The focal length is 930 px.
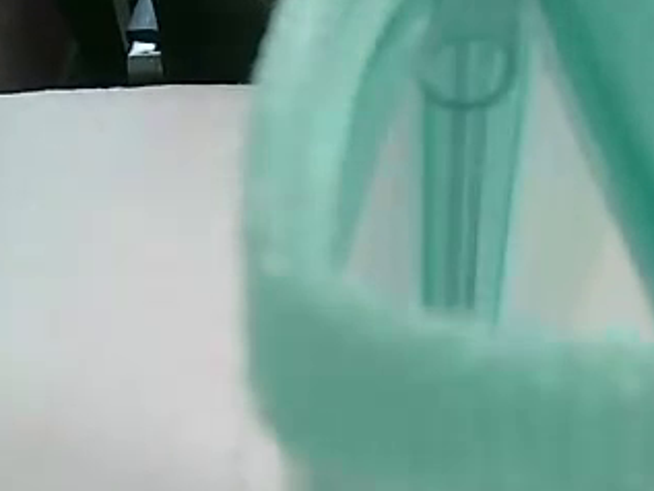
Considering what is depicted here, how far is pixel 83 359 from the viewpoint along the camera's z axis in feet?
1.14

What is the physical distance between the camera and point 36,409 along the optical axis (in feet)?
1.08

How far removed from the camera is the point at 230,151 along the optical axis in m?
0.45

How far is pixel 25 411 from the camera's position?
0.33 metres

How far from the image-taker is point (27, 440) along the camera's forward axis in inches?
12.53

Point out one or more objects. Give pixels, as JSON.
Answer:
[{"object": "pouch", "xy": [541, 366]}]

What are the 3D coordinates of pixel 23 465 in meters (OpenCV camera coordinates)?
(-0.101, 0.073, 0.309)

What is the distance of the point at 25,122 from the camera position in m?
0.48

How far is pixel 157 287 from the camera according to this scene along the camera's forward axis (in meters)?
0.38

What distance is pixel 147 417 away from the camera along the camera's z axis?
0.32 m

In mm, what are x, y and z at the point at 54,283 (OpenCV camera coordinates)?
(-110, 16, 383)
